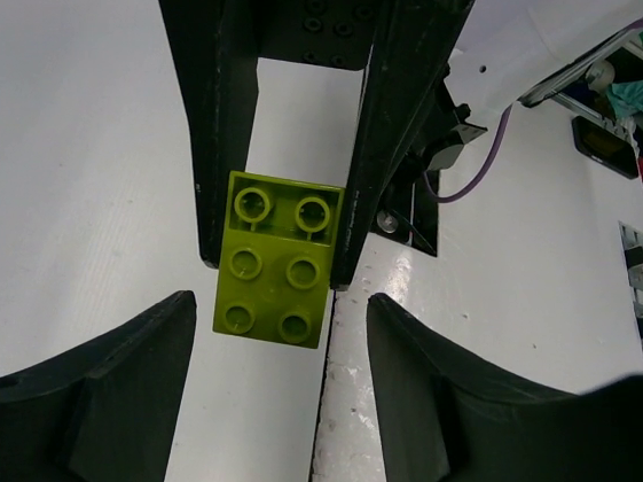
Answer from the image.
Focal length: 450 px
Before I do anything, I need to know how wide the green brick located at column 280, row 234 is. Measure in centimeters. Roughly is fine. Say it as you would aloud. three centimetres
Can you tell how far the green brick located at column 280, row 234 is from the camera? Measure in centimeters. Roughly is fine. Say it as you would aloud. twelve centimetres
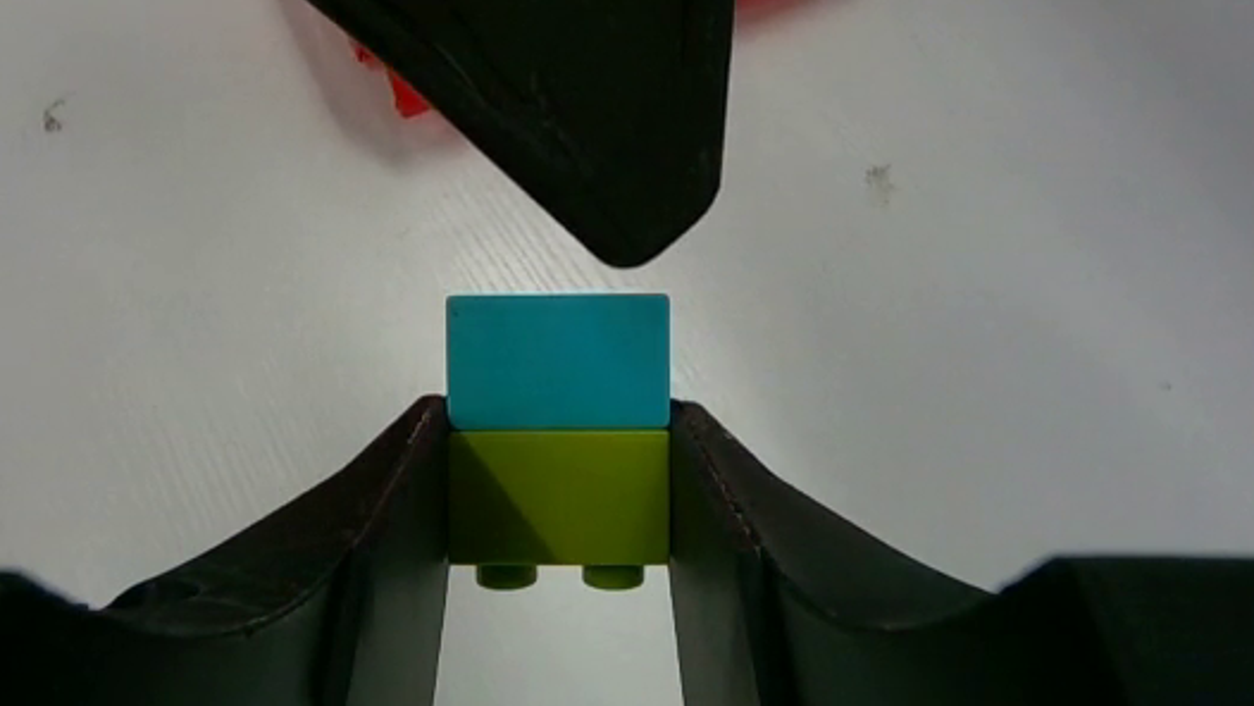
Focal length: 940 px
Before I do anything, I need to know how wide the teal-blue brick located at column 535, row 361 is. Measure in centimeters. Roughly is fine. Say it as you would aloud. two centimetres
Can you tell how far the lime-green brick located at column 535, row 494 is from the camera? Measure in centimeters. Roughly is fine. Say it as you would aloud. thirteen centimetres
